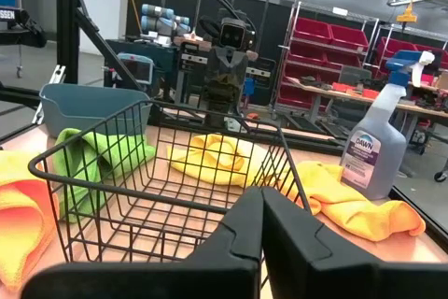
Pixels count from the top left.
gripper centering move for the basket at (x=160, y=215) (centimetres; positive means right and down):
[-10.8, 16.8]
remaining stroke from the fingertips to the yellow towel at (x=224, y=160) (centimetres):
38.4
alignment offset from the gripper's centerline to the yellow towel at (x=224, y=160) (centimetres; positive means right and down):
[-2.8, 14.9]
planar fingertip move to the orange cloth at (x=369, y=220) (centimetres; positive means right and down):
[18.7, 20.0]
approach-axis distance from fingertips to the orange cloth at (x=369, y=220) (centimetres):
28.0
